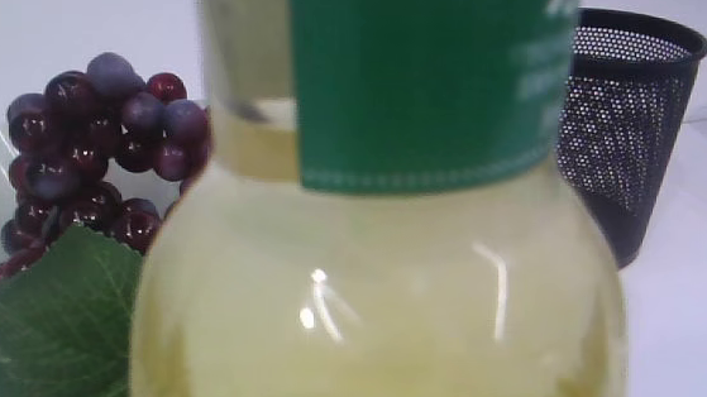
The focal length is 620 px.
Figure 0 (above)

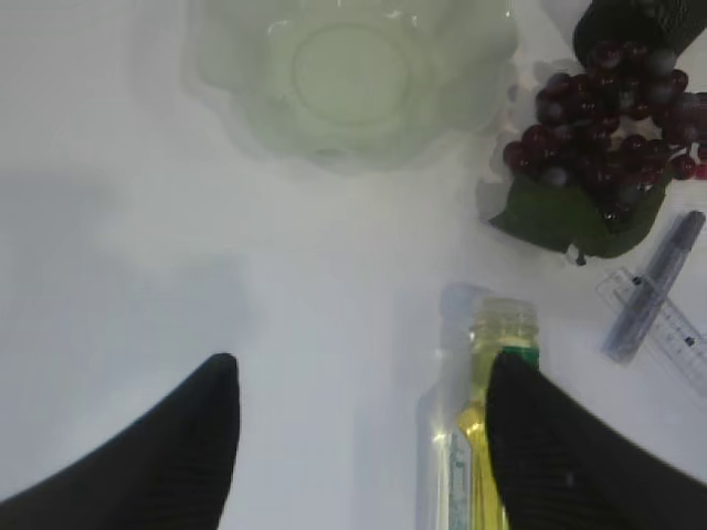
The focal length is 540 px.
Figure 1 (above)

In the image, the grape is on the right.
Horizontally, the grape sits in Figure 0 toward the left.
